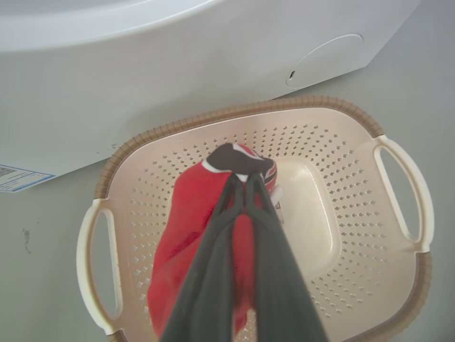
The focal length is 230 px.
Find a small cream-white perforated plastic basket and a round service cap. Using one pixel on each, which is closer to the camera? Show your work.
Small cream-white perforated plastic basket: at (241, 110), depth ≈ 25.1 cm
Round service cap: at (324, 59), depth ≈ 31.1 cm
Depths: 25.1 < 31.1
Answer: small cream-white perforated plastic basket
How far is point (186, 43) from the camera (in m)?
0.206
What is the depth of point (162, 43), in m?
0.197
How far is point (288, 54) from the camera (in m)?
0.273
